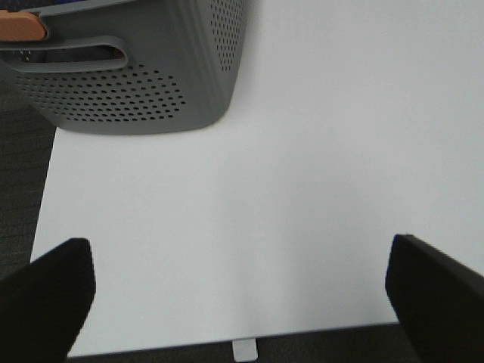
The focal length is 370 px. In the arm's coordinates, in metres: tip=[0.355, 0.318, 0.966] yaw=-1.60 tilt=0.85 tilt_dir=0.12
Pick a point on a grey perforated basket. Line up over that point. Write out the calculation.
Grey perforated basket: pixel (169, 82)
Going straight down, the gripper lands at: (279, 323)
Offset right in the image ≈ -0.093 m
Offset up in the image ≈ 0.209 m
Image right, in the arm's axes = (cos(yaw), sin(yaw)) = (cos(-1.60), sin(-1.60)) = (-0.029, -1.000)
Image up, in the arm's axes = (-sin(yaw), cos(yaw)) = (1.000, -0.029)
Move = offset right × image right + offset up × image up = -0.093 × (-0.029, -1.000) + 0.209 × (1.000, -0.029) = (0.212, 0.087) m
Goal = tip + move = (0.355, 0.318) + (0.212, 0.087) = (0.567, 0.405) m
Distance to move = √(0.212² + 0.087²) = 0.229 m
Lined up to begin with (within 0.02 m)? 0.229 ≥ 0.02, so no
